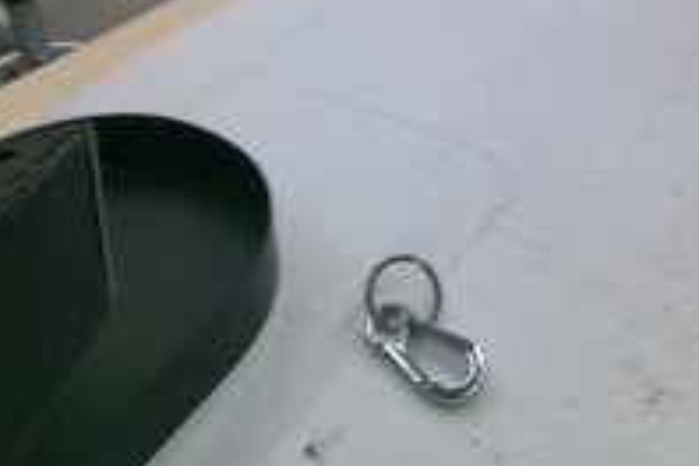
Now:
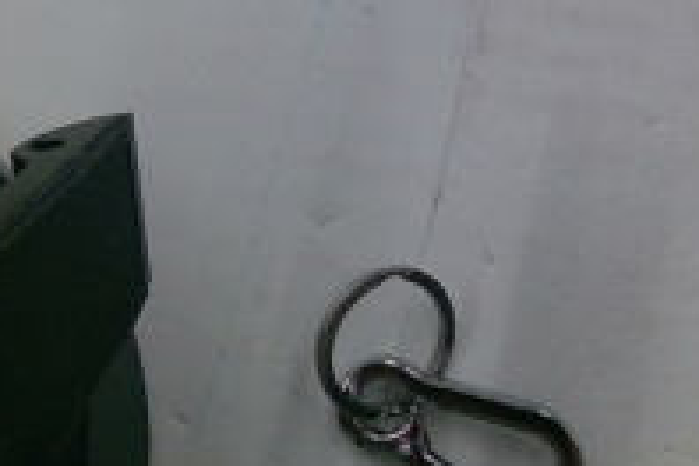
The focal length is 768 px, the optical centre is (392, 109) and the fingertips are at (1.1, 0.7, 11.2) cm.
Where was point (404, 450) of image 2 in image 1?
[390, 347]
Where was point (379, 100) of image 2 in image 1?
[440, 218]
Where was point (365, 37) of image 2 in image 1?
[443, 193]
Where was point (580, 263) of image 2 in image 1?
[520, 306]
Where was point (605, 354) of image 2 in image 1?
[518, 348]
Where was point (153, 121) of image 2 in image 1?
[323, 200]
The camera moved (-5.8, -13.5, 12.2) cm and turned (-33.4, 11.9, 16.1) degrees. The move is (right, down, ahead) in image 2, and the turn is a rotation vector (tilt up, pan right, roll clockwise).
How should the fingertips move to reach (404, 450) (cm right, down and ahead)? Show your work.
Same point in image 1: (390, 347)
Lens distortion: small
Without the rotation = (390, 347) rotated by (33.4, -11.9, -16.1) degrees = (229, -95)
Shift in y = -95 - 450 = -545 px
Pixels from centre = -95 - 109 = -204 px
Depth = (focal length × move down - pixels from centre × move ahead) / shift = (768 × (-13.5) - (-204) × 12.2) / (-545) = (-10368 - (-2488.8)) / (-545) = -7879.2 / (-545) = 14.5 cm
Right of the camera = (x - centre x) × depth / focal length = (404 - 392) × 14.5 / 768 = 0.2 cm
Down from the camera = (y - centre y) × depth / focal length = (450 - 109) × 14.5 / 768 = 6.4 cm
From the fingertips = (right, down, depth) - fingertips = (0.2, 6.4, 14.5) - (1.1, 0.7, 11.2) = (-0.9, 5.7, 3.3) cm
Between the fingers? no
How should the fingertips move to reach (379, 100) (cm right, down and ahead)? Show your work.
Same point in image 1: (440, 218)
Lens distortion: small
Without the rotation = (440, 218) rotated by (33.4, -11.9, -16.1) degrees = (236, -246)
Shift in y = -246 - 100 = -346 px
Pixels from centre = -246 - 109 = -355 px
Depth = (focal length × move down - pixels from centre × move ahead) / shift = (768 × (-13.5) - (-355) × 12.2) / (-346) = (-10368 - (-4331)) / (-346) = -6037 / (-346) = 17.4 cm
Right of the camera = (x - centre x) × depth / focal length = (379 - 392) × 17.4 / 768 = -0.3 cm
Down from the camera = (y - centre y) × depth / focal length = (100 - 109) × 17.4 / 768 = -0.2 cm
From the fingertips = (right, down, depth) - fingertips = (-0.3, -0.2, 17.4) - (1.1, 0.7, 11.2) = (-1.4, -0.9, 6.2) cm
Between the fingers? no
